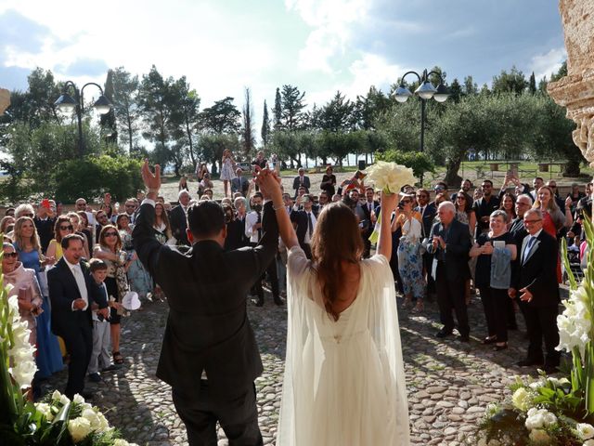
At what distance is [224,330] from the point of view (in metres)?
2.71

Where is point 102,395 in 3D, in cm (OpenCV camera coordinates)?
(-224, 198, 532)

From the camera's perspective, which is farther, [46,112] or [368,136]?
[46,112]

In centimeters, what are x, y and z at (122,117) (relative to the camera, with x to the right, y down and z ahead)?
(-2187, -1324, 5819)

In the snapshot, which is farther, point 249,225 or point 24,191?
point 24,191

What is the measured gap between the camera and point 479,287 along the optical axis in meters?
6.72

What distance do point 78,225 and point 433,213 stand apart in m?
6.78

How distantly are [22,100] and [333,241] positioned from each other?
60.7 metres

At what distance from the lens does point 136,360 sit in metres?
6.38

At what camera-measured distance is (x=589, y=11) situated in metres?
2.65

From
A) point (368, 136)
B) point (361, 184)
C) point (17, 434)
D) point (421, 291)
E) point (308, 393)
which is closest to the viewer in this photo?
point (17, 434)

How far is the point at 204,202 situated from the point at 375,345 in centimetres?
140

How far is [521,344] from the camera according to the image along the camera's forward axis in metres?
6.55

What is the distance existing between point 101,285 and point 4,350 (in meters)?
3.55

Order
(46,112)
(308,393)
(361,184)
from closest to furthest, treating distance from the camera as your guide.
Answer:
(308,393) < (361,184) < (46,112)

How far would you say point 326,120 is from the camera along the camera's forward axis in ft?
218

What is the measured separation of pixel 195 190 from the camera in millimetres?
28562

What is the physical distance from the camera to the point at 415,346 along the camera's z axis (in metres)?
6.61

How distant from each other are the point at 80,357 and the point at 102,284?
97 cm

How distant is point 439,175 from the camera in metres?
31.5

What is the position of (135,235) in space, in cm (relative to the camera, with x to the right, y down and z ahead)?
(-102, 8, 293)

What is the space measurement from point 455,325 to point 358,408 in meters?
5.05

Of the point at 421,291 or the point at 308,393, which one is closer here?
the point at 308,393
